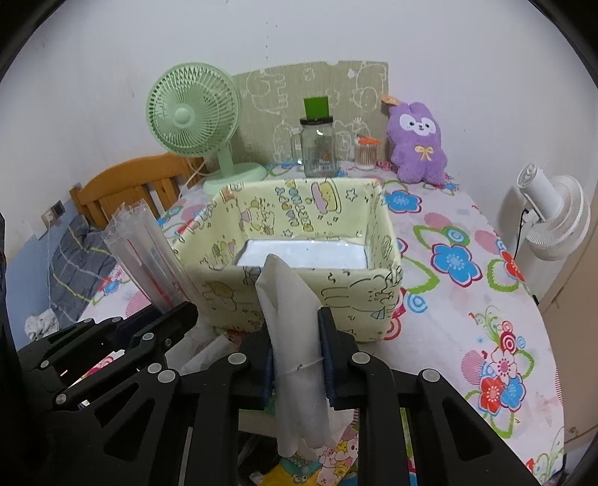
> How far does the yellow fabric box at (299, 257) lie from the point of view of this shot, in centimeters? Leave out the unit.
28.9
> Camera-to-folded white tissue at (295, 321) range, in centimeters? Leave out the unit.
8.8
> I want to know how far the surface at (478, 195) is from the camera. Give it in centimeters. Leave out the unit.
54.6
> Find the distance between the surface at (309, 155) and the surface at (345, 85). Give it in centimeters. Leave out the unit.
23.1
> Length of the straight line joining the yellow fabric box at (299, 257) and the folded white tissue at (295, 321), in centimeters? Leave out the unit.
20.2
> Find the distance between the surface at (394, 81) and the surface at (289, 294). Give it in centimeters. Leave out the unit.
60.2
